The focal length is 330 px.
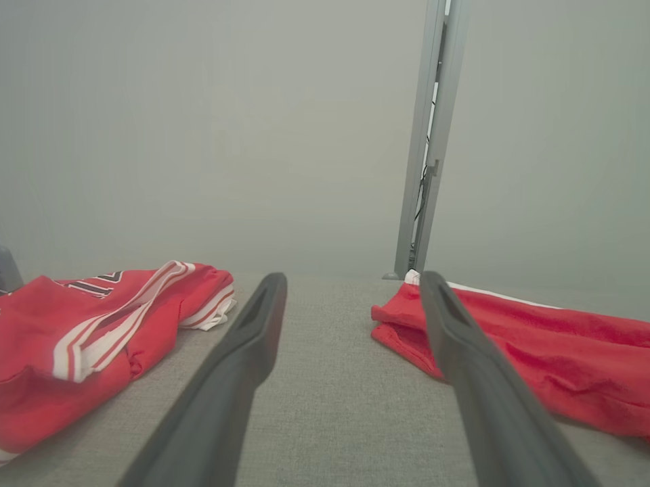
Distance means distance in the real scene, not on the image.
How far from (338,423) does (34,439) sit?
7.36 inches

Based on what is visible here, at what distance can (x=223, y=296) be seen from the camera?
1.184ft

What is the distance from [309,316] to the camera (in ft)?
1.19

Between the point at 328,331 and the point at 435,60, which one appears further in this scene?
the point at 435,60

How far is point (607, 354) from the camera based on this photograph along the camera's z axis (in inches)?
9.35

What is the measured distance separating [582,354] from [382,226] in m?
0.49

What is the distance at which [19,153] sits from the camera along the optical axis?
727mm

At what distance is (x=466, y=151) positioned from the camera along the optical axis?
0.65 metres

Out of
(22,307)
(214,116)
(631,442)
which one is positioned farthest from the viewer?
(214,116)

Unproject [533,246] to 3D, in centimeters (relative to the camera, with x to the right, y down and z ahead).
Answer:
(46.4, 0.6, 69.8)

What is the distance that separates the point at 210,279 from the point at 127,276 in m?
0.12

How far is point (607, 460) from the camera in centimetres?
20.2

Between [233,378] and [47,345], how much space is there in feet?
0.81

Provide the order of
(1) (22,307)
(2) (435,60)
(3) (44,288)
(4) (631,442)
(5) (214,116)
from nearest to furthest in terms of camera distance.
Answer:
(4) (631,442), (1) (22,307), (3) (44,288), (2) (435,60), (5) (214,116)

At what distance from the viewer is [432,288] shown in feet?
0.31

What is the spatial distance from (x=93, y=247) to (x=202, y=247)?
0.839ft

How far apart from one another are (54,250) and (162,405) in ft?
2.48

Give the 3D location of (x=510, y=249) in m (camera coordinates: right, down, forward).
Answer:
(0.413, 0.012, 0.706)

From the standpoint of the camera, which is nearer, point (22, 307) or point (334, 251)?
point (22, 307)

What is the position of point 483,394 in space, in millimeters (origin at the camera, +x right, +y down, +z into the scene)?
(31, 30, 62)

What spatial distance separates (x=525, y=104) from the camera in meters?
0.60

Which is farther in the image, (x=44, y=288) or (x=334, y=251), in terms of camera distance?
(x=334, y=251)

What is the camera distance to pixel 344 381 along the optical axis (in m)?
0.27
